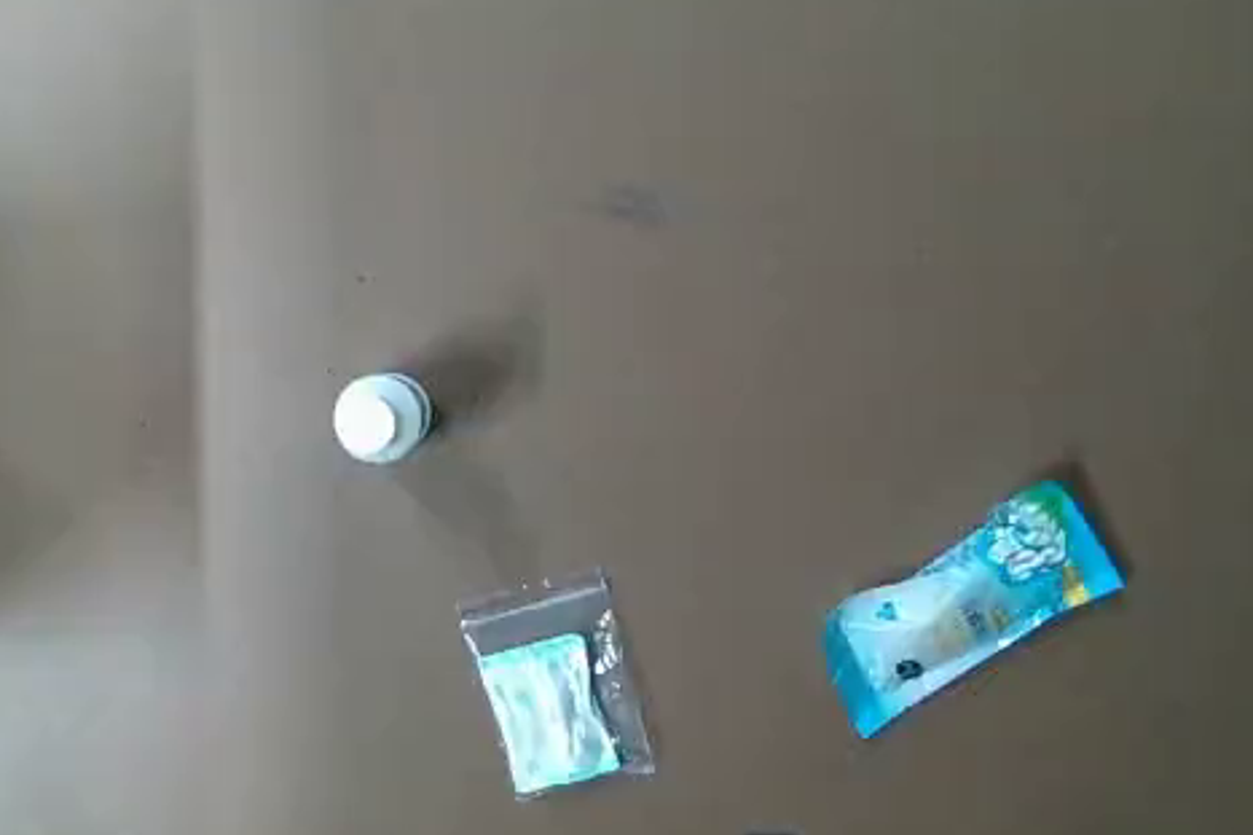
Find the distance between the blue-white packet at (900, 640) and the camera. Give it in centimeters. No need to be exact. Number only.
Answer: 60
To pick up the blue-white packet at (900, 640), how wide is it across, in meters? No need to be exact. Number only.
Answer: 0.06
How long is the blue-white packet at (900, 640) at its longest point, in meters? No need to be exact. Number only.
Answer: 0.17
